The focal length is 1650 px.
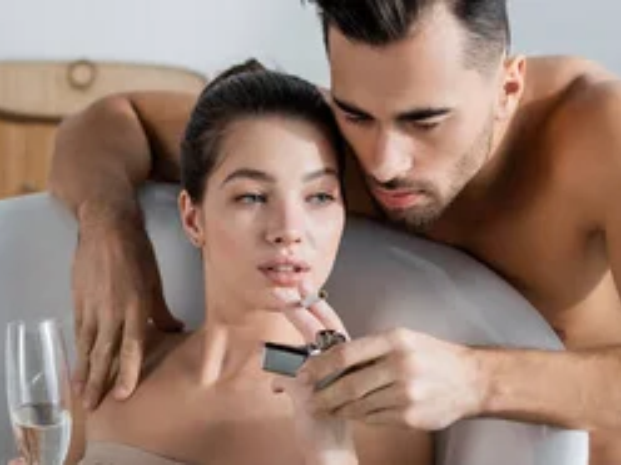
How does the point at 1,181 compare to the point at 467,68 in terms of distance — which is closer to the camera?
the point at 467,68

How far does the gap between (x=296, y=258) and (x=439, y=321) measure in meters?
0.25

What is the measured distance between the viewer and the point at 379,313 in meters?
1.73

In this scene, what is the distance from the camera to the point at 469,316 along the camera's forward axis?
1651 millimetres

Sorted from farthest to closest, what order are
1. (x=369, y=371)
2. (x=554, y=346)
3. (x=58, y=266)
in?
(x=58, y=266), (x=554, y=346), (x=369, y=371)

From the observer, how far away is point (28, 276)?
1.91 m

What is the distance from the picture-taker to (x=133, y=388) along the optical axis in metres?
1.64

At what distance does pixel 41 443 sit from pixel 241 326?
0.79 ft

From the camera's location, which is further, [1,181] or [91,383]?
[1,181]

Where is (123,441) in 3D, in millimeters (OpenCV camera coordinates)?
(-185, 208, 1636)

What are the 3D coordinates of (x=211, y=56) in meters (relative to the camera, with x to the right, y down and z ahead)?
(-0.18, -0.32, 2.97)

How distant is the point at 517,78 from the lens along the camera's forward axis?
1631 mm

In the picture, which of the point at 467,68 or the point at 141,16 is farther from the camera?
the point at 141,16

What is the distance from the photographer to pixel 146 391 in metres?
1.64

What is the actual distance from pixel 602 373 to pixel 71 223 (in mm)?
721

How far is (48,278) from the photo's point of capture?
1.91 m

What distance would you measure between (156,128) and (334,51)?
48cm

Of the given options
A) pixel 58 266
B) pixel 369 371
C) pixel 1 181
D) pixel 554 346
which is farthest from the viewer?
pixel 1 181

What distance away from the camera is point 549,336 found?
63.2 inches

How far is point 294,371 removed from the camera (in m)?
1.39

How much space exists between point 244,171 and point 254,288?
108mm

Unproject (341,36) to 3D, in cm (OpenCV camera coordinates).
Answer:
(3, -18, 152)

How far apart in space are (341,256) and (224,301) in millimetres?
244
